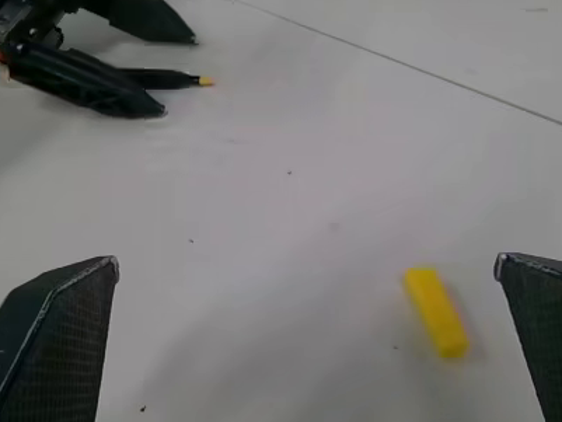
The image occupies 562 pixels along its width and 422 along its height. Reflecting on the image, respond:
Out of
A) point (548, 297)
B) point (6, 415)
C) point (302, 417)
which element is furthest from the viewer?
point (302, 417)

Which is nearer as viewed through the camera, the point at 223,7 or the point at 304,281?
the point at 304,281

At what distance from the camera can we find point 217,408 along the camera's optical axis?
17.9cm

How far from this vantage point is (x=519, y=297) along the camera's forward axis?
102 millimetres

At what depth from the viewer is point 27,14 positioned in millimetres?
273

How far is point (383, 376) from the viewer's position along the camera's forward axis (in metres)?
0.187

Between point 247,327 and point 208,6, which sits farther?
point 208,6

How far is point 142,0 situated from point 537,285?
297 mm

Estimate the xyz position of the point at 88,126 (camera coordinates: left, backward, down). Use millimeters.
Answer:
(106, -299, -46)

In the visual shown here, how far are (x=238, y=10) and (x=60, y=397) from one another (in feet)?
1.130

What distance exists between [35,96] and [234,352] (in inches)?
8.52

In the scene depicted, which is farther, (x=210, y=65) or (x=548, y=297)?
(x=210, y=65)

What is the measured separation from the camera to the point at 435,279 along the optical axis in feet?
0.668

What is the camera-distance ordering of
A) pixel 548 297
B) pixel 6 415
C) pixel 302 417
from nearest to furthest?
1. pixel 6 415
2. pixel 548 297
3. pixel 302 417

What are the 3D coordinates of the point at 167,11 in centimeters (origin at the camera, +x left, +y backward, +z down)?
(6.8, -33.0, -11.8)

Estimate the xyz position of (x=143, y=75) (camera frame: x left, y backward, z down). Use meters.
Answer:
(0.076, -0.303, -0.075)

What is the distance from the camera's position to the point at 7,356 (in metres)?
0.062

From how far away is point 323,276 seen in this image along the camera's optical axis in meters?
0.221

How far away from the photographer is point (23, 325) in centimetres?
6.7

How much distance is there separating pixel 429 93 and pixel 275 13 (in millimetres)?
124

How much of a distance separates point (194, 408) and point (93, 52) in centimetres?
24.4

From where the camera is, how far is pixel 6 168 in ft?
0.907
